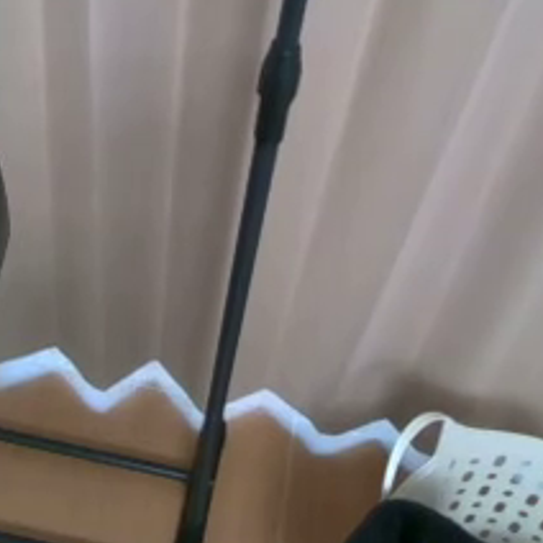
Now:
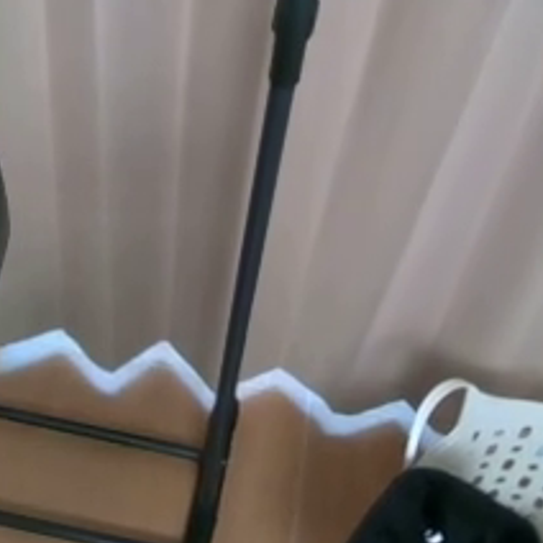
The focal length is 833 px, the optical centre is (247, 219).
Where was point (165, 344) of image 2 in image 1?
[155, 364]
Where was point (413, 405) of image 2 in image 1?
[396, 427]
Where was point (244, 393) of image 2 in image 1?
[231, 414]
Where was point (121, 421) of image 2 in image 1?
[111, 441]
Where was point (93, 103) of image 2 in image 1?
[86, 142]
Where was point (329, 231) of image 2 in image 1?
[314, 262]
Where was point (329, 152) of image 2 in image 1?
[314, 188]
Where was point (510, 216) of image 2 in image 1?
[488, 251]
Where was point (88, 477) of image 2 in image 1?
[78, 497]
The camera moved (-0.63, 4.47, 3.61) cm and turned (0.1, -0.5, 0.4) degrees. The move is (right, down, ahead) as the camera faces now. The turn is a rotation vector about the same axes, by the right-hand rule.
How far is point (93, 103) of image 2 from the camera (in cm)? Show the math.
In image 1: (86, 142)
Lens distortion: small
With the camera's turn undone = (86, 142) rotated by (-0.1, 0.5, -0.4) degrees = (93, 145)
Parallax in y = 145 − 103 = 42 px
Pixels from centre = 145 − 219 = -74 px
Depth = (focal length × move down − pixels from centre × move ahead) / parallax = (833 × 4.47 − (-74) × 3.61) / 42 = (3723.51 − (-267.14)) / 42 = 3990.65 / 42 = 95.0 cm
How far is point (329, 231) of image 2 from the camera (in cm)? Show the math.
In image 1: (314, 262)
Lens distortion: small
With the camera's turn undone = (314, 262) rotated by (-0.1, 0.5, -0.4) degrees = (322, 263)
Parallax in y = 263 − 231 = 32 px
Pixels from centre = 263 − 219 = 44 px
Depth = (focal length × move down − pixels from centre × move ahead) / parallax = (833 × 4.47 − 44 × 3.61) / 32 = (3723.51 − 158.84) / 32 = 3564.67 / 32 = 111.4 cm
